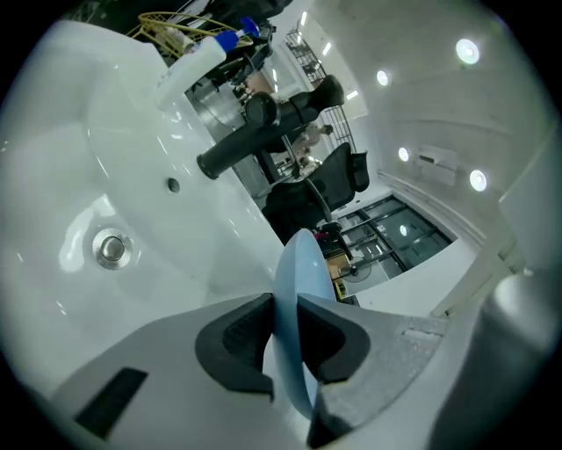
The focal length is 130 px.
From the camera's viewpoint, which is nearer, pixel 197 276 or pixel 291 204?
pixel 197 276

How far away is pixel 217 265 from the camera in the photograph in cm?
19.9

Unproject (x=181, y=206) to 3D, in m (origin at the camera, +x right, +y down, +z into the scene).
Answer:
(-0.129, -0.026, 0.151)

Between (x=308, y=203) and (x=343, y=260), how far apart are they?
3656mm

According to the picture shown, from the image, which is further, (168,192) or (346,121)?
(346,121)

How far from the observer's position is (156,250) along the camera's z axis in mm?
155

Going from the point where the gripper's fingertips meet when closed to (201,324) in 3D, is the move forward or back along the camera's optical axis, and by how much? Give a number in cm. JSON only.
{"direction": "back", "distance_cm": 5.7}

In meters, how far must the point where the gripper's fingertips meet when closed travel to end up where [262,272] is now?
0.136

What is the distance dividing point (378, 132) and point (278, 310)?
6766 millimetres

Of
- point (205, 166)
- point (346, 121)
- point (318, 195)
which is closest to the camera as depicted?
point (205, 166)

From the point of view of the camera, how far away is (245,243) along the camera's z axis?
0.213 meters

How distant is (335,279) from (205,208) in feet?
10.893

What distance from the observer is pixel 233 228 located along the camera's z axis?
0.645ft

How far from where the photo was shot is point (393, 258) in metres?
3.072

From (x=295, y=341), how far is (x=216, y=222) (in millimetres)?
167

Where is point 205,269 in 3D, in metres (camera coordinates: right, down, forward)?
(-0.120, 0.071, 0.195)

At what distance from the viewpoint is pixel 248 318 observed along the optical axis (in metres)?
0.070

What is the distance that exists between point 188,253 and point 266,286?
0.150 m

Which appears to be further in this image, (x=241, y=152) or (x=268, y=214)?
(x=268, y=214)

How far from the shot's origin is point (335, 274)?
9.781 feet

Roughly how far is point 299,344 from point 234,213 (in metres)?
0.190

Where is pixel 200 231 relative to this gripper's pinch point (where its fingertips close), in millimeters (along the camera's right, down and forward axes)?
(-120, -46, 62)

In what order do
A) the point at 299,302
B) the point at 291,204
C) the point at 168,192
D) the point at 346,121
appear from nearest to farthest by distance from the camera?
the point at 299,302
the point at 168,192
the point at 291,204
the point at 346,121

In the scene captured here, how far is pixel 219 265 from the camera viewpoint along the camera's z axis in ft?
0.655

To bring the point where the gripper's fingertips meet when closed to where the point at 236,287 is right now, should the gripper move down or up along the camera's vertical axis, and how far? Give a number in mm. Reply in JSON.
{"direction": "down", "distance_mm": 60}

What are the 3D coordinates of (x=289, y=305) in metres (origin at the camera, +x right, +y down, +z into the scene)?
(0.007, 0.059, 0.089)

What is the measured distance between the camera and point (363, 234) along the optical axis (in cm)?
415.2
